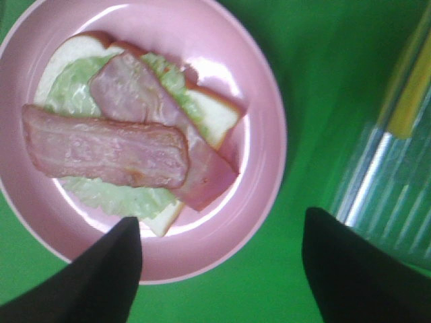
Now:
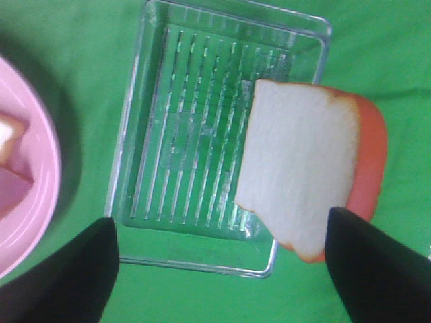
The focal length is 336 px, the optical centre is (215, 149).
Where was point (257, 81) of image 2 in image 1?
out of view
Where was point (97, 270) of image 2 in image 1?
on the gripper
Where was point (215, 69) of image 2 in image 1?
out of view
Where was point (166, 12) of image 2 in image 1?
out of view
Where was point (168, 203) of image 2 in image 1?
[383, 219]
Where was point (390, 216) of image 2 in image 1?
out of view
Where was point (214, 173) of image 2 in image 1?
out of view
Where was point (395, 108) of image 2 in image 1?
out of view
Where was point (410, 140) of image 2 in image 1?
out of view
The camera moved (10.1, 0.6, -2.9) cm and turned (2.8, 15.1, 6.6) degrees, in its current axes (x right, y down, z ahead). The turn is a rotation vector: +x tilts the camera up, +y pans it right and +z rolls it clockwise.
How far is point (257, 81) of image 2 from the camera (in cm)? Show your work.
Match in image 1: out of view, so can't triangulate
Depth ≈ 28.2 cm
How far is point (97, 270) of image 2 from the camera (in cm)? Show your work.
Match in image 1: it moves with the camera, so can't triangulate
Depth ≈ 10.2 cm
